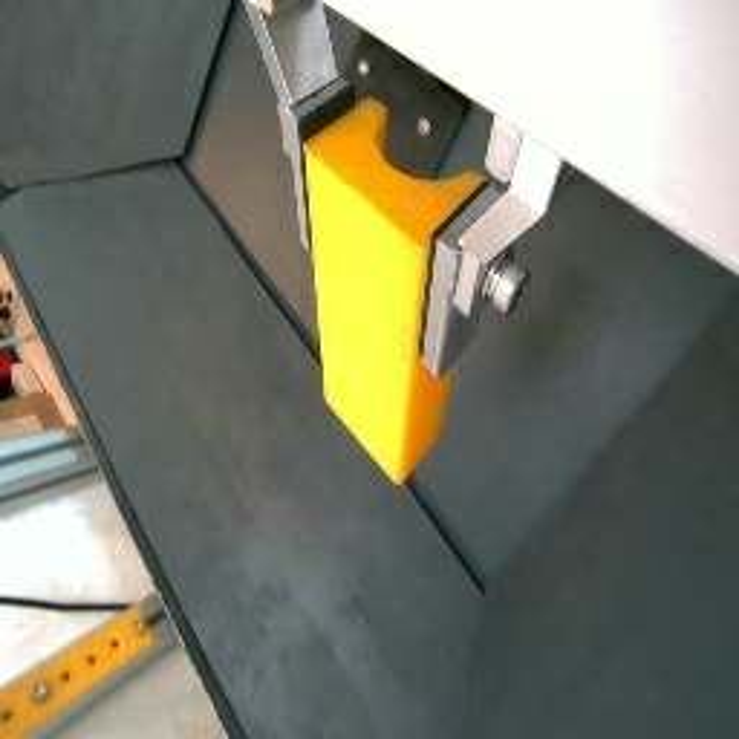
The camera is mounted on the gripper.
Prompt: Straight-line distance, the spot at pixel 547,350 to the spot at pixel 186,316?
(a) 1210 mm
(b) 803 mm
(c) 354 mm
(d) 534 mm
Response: c

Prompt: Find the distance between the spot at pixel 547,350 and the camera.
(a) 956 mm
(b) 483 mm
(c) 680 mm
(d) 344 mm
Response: d

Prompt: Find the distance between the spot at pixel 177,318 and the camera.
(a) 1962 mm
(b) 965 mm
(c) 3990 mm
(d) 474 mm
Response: d

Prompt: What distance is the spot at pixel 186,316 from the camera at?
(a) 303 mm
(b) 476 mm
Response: b

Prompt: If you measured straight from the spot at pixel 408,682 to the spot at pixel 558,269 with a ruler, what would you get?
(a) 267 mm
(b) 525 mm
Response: a

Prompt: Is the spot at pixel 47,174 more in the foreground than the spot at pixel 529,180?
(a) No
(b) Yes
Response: a

